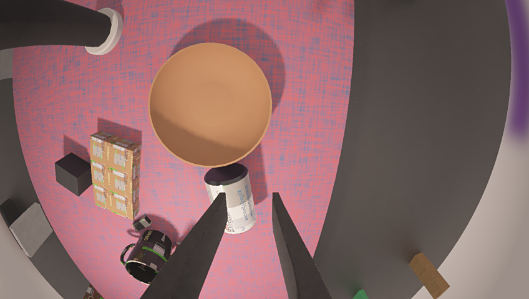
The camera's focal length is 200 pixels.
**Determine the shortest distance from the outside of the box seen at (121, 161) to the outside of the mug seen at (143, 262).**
5.3 centimetres

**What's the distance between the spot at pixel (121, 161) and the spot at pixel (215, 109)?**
19.7 centimetres

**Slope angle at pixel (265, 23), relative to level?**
0°

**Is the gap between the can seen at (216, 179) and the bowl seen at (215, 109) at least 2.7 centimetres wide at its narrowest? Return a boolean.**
false

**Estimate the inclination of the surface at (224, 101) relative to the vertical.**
90°

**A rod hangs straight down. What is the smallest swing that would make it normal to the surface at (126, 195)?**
0°

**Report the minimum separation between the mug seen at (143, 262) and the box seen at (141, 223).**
1.1 centimetres

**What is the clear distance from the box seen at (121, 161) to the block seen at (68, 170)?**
2.2 centimetres

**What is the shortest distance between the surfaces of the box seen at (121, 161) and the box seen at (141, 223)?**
1.7 centimetres

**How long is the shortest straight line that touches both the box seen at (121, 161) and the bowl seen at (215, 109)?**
6.6 centimetres

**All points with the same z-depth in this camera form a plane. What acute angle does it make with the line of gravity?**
69°

